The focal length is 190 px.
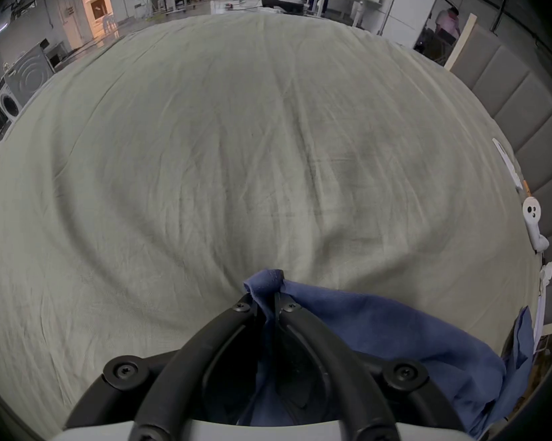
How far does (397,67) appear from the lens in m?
0.254

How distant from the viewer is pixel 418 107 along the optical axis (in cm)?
19.8

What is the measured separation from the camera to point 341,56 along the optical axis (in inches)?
8.66

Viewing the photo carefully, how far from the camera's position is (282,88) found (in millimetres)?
169

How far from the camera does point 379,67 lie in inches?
9.13
